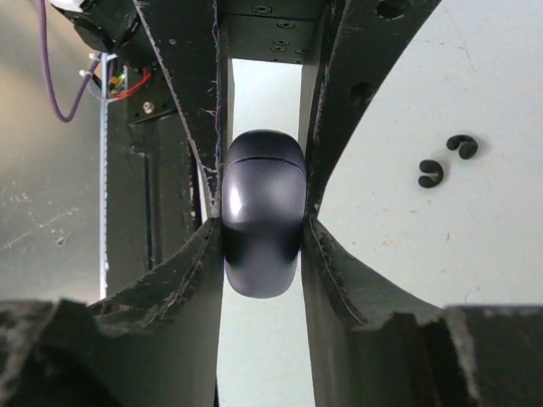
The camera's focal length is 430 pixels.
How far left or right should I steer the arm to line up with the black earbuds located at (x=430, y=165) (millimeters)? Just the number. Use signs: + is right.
153
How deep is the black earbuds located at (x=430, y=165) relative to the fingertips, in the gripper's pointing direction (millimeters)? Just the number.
181
